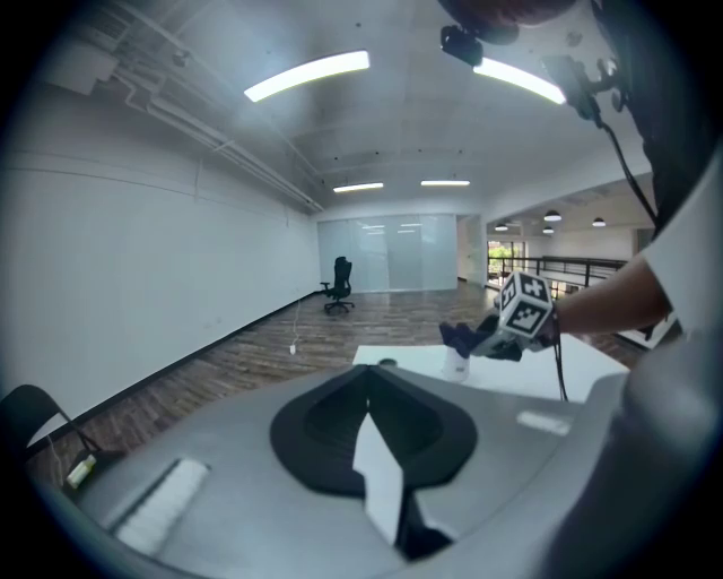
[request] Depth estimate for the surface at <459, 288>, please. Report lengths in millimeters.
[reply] Around 4382 mm.
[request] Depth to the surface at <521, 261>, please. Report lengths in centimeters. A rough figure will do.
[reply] Around 343 cm.
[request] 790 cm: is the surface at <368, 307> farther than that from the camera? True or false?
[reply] False.
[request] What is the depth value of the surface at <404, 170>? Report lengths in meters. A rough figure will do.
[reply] Around 3.82 m.
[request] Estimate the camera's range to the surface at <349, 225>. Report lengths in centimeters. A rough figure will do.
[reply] Around 458 cm.
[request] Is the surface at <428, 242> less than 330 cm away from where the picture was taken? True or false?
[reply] False.
